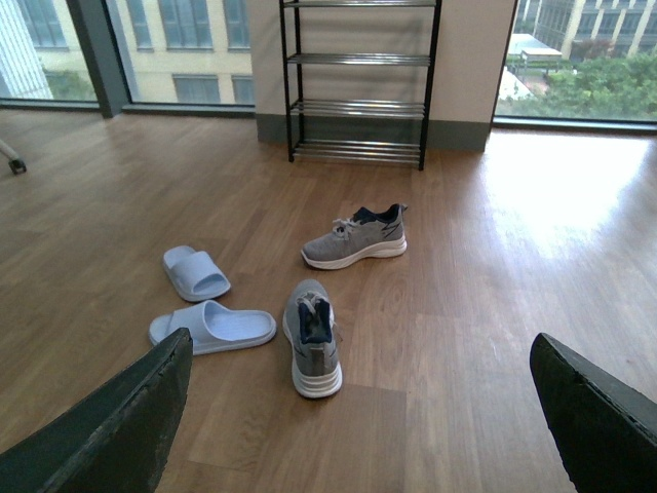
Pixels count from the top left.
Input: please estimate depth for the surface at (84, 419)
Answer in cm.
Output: Around 7 cm.
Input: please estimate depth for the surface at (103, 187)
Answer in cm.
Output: Around 141 cm.
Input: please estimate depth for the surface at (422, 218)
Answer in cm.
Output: Around 122 cm.
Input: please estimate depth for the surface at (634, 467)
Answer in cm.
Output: Around 7 cm.
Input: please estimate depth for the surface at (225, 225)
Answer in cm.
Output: Around 119 cm.
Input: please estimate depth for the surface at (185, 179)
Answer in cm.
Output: Around 147 cm.
